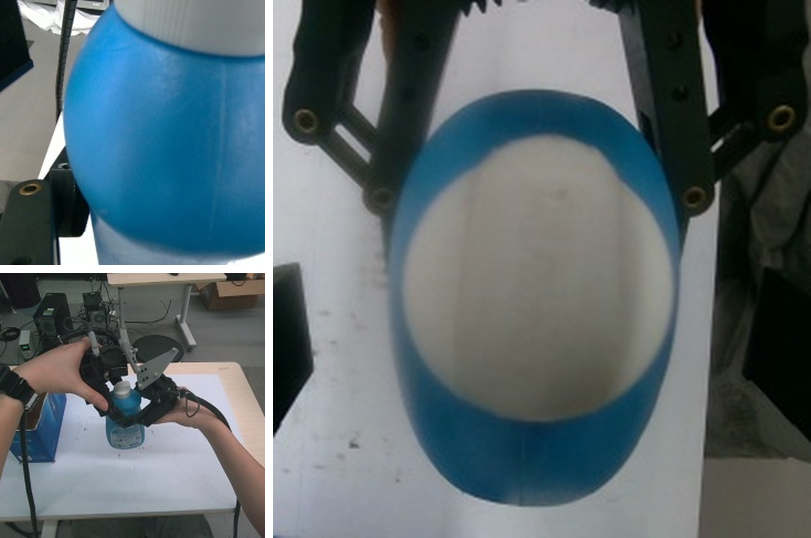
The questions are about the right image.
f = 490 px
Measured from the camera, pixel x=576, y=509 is 358 millimetres away.
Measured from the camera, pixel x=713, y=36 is 113 millimetres away.
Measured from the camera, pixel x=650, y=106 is 105 millimetres away.
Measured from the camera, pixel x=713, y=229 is 373 millimetres away.
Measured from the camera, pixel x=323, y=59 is 93 millimetres away.
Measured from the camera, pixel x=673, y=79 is 101 millimetres away.
